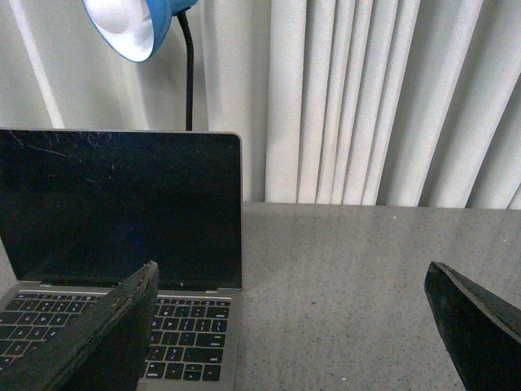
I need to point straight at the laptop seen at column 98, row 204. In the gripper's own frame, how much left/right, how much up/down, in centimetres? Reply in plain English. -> It's 19.8 centimeters left and 12.3 centimeters down in the gripper's frame.
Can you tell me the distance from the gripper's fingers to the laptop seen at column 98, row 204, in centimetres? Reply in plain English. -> 33.9 centimeters in a straight line.
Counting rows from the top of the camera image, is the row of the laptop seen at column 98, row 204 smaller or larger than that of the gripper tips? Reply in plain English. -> The row number is smaller for the laptop seen at column 98, row 204.
